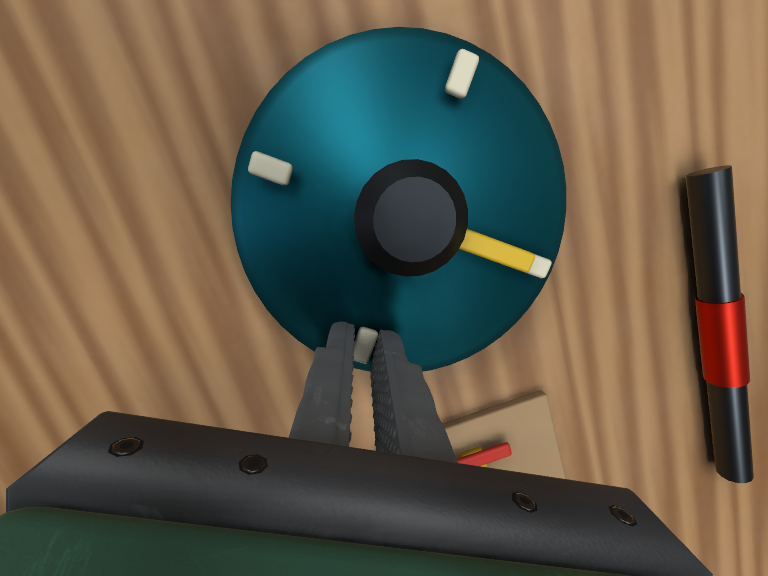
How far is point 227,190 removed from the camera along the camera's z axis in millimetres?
196

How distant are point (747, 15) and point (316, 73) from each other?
9.73 inches

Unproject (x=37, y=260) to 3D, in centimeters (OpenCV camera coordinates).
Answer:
(-19.1, -1.5, 19.5)

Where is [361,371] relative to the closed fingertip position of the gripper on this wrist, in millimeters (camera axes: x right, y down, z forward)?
(-3, 23, 44)

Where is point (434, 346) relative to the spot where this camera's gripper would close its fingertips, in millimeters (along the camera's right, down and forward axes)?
(38, 0, 6)

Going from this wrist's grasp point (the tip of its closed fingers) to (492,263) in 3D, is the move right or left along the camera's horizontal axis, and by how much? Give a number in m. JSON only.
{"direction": "right", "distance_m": 0.066}

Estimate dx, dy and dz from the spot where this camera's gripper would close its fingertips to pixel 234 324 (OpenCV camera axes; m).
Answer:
(-0.079, -0.009, 0.030)

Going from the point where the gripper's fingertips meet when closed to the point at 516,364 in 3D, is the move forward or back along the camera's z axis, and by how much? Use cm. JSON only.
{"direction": "forward", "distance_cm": 5.3}

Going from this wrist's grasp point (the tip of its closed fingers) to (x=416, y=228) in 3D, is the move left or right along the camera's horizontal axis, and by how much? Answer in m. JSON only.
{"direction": "right", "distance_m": 0.025}

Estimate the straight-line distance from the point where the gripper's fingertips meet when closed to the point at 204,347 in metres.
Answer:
0.10

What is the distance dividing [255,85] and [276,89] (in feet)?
0.12

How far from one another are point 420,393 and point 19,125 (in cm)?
23.9

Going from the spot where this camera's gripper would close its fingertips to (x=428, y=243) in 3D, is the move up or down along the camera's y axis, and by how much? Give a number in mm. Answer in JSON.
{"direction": "up", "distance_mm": 50}

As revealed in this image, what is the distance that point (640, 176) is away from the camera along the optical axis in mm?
215

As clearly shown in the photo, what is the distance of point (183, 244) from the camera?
7.87 inches

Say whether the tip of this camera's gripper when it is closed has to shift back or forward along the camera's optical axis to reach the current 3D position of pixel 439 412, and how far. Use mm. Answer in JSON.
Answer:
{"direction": "forward", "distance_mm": 56}

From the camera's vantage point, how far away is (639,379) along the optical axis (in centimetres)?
24.7

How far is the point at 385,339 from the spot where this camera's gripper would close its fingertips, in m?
0.02

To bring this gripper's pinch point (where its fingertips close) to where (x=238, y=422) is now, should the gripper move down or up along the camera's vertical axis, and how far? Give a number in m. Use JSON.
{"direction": "down", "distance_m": 0.055}

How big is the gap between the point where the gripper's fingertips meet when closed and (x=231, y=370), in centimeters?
9.3
